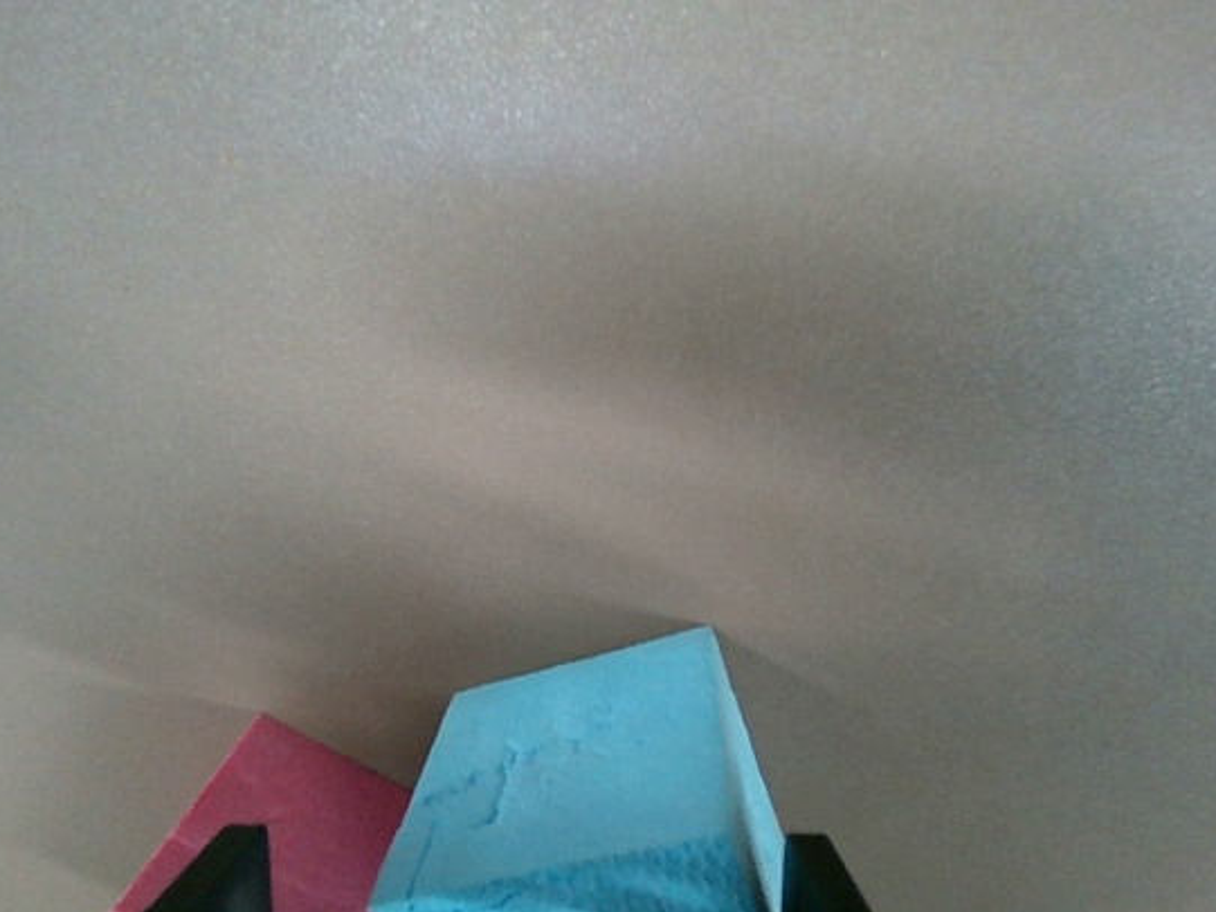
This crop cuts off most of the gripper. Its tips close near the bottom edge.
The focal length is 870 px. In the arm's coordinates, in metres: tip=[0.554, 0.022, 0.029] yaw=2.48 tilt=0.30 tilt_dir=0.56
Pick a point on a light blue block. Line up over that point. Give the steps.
Light blue block: pixel (578, 897)
Going straight down, the gripper lands at: (527, 878)
Gap right in the picture ≈ 0.013 m
Gap up in the picture ≈ 0.022 m (measured in the arm's xy plane; from this camera angle, the point appears below the landing spot)
Picture right, in the arm's axes = (cos(yaw), sin(yaw)) = (cos(2.48), sin(2.48)) = (-0.789, 0.614)
Picture up, in the arm's axes = (-sin(yaw), cos(yaw)) = (-0.614, -0.789)
Move = gap right × picture right + gap up × picture up = 0.013 × (-0.789, 0.614) + 0.022 × (-0.614, -0.789) = (-0.024, -0.009) m
Goal = tip + move = (0.554, 0.022) + (-0.024, -0.009) = (0.530, 0.013) m
Length of the move = √((-0.024)² + (-0.009)²) = 0.026 m
Already lined up (within 0.02 m)? 0.026 ≥ 0.02, so no
